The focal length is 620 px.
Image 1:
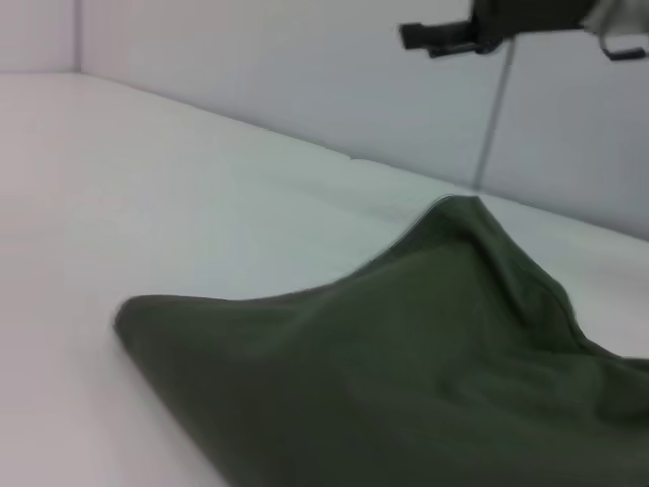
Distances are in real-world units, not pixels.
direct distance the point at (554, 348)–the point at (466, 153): 519mm
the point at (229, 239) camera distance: 524mm
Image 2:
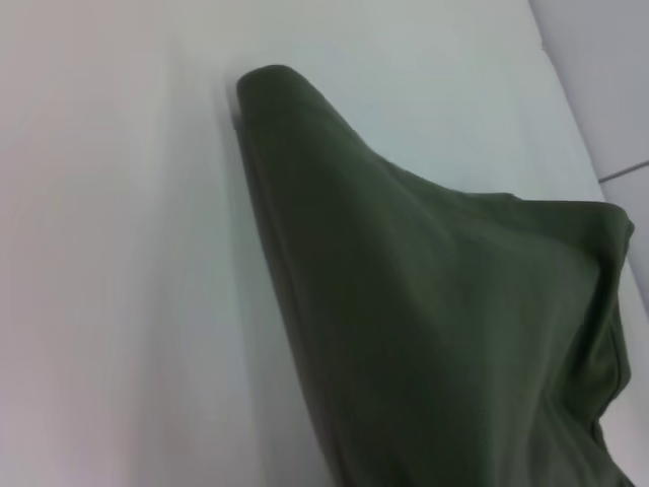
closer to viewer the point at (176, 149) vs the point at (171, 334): The point at (171, 334)
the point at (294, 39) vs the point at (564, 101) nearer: The point at (294, 39)
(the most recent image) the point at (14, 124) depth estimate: 171mm
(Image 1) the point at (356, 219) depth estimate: 636mm
